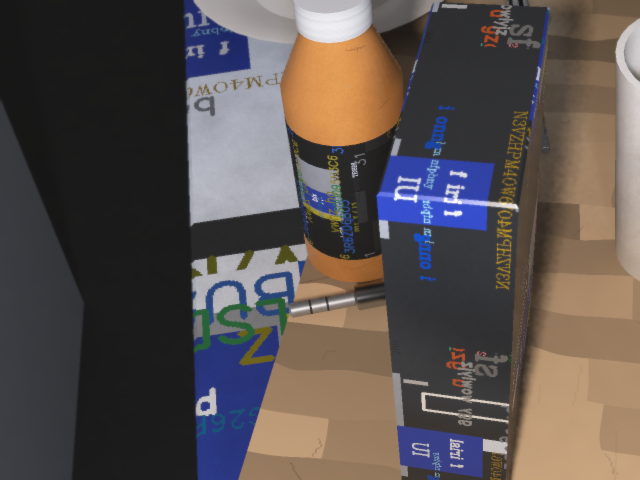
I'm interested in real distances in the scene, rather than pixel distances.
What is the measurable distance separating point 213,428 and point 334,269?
9.2 centimetres

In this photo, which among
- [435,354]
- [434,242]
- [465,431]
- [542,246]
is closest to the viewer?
[434,242]

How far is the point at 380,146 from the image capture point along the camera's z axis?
41.8 centimetres

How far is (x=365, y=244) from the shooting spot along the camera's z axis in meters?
0.453

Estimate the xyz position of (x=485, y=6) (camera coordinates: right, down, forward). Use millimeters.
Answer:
(52, -74, 327)

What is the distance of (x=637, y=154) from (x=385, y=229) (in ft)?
0.532

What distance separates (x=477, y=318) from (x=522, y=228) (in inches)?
1.14

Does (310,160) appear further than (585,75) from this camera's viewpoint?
No

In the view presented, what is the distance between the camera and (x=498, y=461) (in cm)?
35.2

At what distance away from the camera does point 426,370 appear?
324 mm

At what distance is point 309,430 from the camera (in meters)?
0.418

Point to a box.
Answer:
(463, 237)

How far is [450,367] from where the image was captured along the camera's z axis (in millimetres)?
320

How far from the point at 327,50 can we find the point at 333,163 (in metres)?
0.049

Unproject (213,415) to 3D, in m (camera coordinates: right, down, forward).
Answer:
(-0.044, 0.073, 0.429)

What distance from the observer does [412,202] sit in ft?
0.894

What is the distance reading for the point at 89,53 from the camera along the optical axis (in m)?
2.240

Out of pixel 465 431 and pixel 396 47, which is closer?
pixel 465 431
